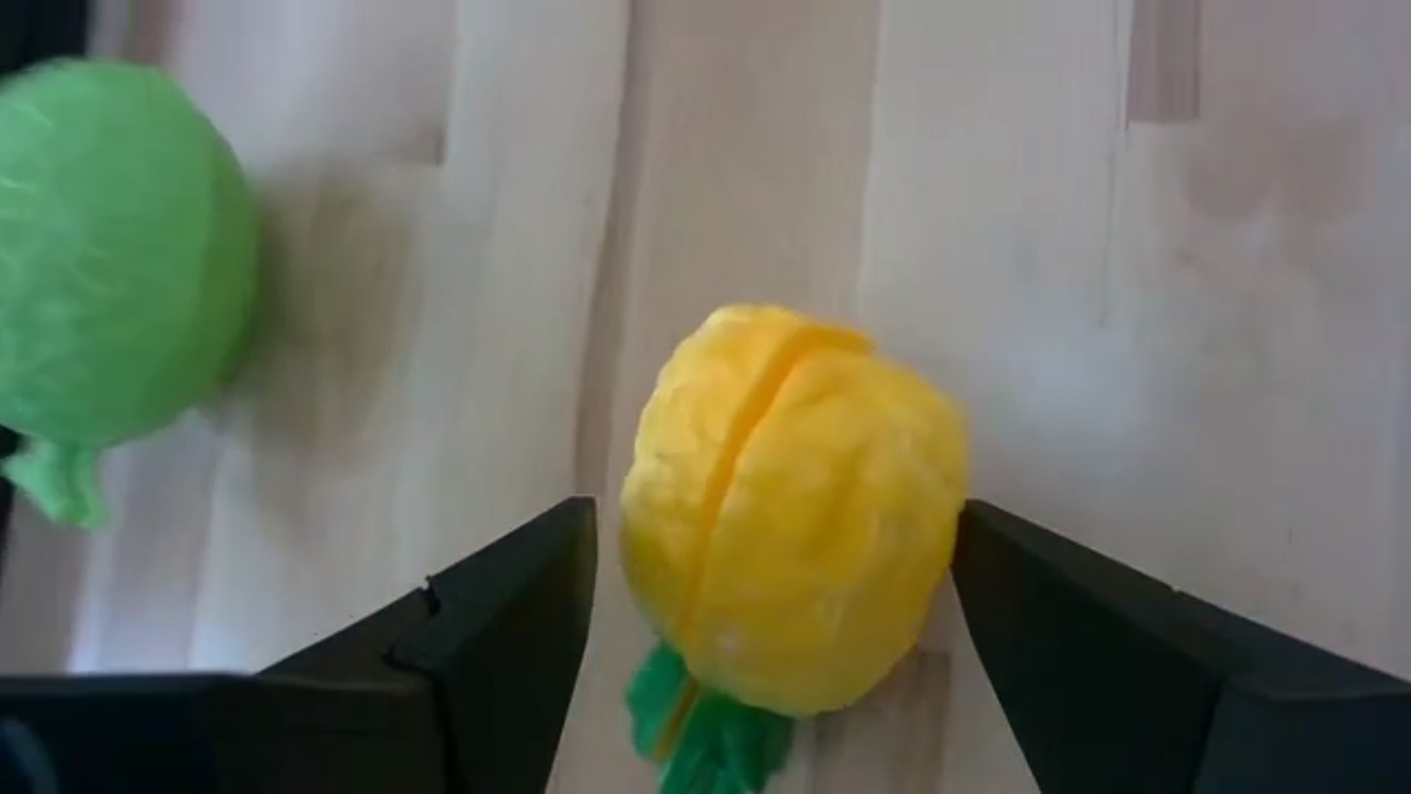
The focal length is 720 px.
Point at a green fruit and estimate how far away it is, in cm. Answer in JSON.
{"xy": [117, 254], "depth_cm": 11.7}
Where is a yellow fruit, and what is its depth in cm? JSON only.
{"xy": [664, 473], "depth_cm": 9.8}
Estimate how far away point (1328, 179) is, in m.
0.12
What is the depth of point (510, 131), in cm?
14.8
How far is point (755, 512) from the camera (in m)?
0.09
